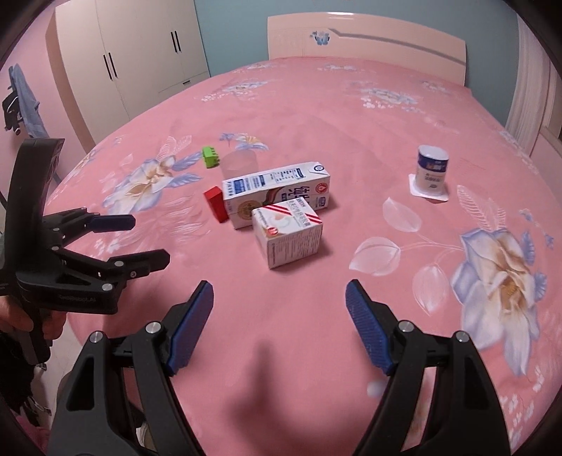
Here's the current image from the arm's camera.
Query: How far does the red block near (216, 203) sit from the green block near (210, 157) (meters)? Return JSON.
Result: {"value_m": 0.132}
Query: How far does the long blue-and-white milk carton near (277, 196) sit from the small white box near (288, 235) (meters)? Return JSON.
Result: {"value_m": 0.063}
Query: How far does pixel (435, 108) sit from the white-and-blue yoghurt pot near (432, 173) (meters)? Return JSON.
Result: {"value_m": 0.576}
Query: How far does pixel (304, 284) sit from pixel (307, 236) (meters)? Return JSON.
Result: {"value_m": 0.045}
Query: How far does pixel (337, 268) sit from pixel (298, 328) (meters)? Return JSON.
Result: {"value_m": 0.069}
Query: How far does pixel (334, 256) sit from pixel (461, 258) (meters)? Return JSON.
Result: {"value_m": 0.156}
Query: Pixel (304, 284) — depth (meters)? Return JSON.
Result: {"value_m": 0.194}
